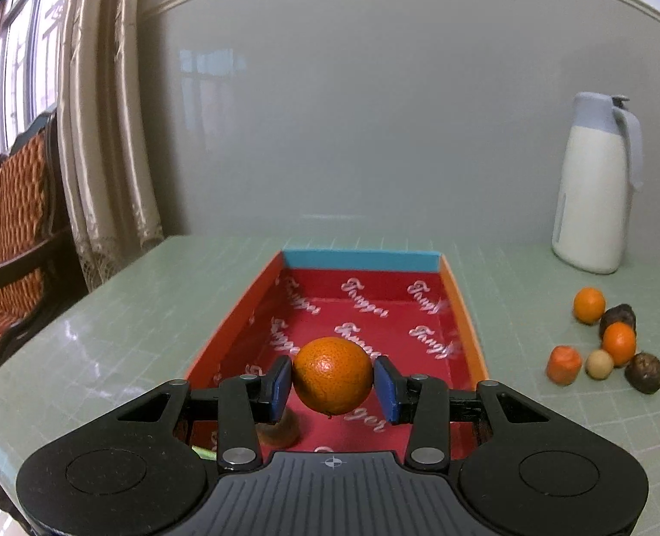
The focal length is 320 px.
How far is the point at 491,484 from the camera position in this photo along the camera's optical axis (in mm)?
45

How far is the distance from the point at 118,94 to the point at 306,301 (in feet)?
1.923

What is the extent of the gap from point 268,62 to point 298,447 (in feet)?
1.887

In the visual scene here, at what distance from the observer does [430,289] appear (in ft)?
1.046

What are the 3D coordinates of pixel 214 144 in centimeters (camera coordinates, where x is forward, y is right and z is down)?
(56.9, -22.7, -24.4)

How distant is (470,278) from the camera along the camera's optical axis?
38.0 centimetres

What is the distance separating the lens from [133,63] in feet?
1.523

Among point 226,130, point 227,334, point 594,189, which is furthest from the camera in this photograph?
point 226,130

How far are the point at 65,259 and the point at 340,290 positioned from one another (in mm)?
669

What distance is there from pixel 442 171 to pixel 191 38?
0.558 meters

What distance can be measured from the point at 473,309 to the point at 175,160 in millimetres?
624

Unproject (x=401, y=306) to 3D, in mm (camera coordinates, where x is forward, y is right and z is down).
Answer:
(326, 74, 39)

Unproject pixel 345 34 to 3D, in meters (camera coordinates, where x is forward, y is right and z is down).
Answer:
(0.434, 0.025, -0.393)

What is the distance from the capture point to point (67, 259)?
56.2cm

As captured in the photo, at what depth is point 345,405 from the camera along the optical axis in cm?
12.6

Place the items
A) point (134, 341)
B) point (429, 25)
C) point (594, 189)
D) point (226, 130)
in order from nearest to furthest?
point (134, 341) → point (594, 189) → point (429, 25) → point (226, 130)

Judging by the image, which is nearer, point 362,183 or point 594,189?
point 594,189

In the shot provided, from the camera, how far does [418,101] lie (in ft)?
1.495

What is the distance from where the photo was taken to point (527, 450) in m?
0.053

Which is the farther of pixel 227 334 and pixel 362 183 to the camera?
pixel 362 183

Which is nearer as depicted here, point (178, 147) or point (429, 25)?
point (429, 25)

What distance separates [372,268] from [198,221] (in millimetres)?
470

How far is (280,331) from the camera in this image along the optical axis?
0.296 m
